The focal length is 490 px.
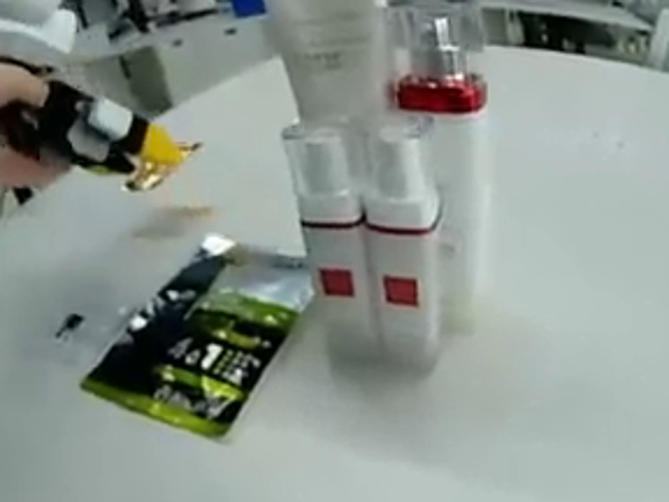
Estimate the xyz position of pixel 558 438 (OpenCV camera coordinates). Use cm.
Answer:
(10.4, 7.7, 19.5)

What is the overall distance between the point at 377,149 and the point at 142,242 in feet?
0.942

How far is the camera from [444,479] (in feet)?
0.608

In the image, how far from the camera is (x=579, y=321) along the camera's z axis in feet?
0.839

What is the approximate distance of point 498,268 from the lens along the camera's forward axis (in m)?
0.304

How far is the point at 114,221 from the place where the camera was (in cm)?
46.6

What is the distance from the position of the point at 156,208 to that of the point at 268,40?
2366 millimetres

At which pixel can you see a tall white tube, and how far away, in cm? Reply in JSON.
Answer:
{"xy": [333, 31], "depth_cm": 21.2}

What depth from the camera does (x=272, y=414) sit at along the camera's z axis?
0.746 feet

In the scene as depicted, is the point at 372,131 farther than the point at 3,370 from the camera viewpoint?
No

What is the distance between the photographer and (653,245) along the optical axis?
31.2cm

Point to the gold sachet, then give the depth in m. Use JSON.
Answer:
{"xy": [168, 159], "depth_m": 0.369}

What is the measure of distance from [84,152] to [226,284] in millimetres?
142

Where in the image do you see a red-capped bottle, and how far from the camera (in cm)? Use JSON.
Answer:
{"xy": [444, 159], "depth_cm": 21.3}

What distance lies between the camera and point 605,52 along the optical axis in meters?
2.748

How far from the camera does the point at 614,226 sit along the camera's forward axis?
13.21 inches

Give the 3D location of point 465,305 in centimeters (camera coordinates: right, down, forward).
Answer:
(6.9, 2.6, 25.2)

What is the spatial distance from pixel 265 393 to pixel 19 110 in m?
0.249

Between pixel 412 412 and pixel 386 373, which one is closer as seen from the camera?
pixel 412 412

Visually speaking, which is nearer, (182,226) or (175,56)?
(182,226)
